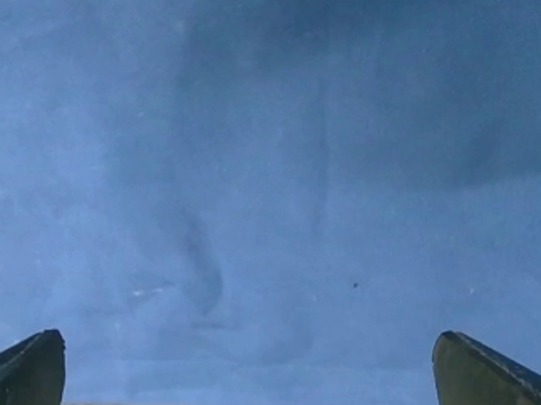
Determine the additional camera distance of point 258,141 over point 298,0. Approx. 1.3 inches.
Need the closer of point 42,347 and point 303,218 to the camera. Point 42,347.
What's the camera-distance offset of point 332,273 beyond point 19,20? Approx. 1.6 inches.
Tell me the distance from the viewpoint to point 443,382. Approx. 5.5 inches.
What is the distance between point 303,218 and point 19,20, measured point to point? Approx. 3.8 inches.
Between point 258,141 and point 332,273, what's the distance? Approx. 2.2 inches.
